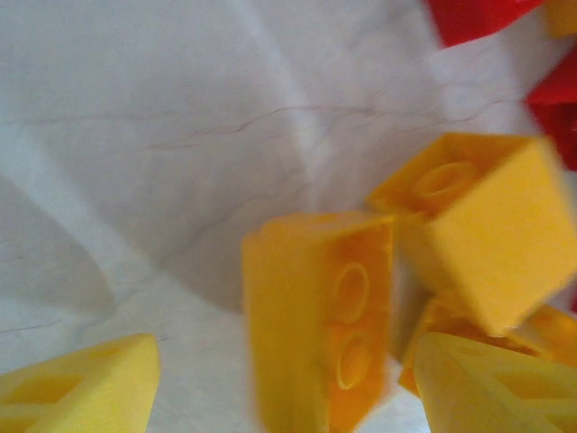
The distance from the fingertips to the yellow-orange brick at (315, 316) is 2.7cm.
